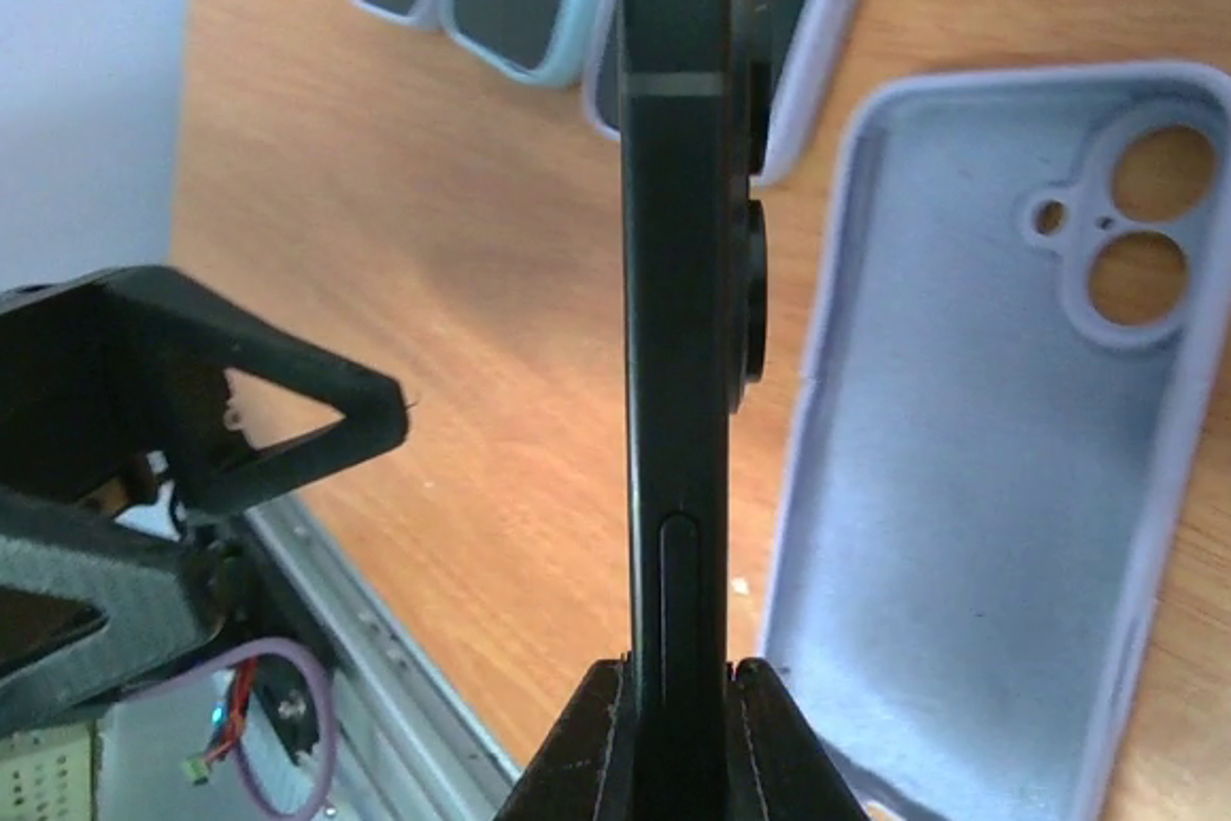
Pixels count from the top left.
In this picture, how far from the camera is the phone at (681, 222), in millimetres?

approximately 58 millimetres

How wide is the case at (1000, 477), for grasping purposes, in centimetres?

approximately 7.9 centimetres

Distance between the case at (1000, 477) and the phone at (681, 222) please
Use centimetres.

approximately 12.6 centimetres

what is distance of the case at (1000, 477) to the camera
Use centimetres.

approximately 16.3 centimetres

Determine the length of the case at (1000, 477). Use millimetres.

approximately 153 millimetres

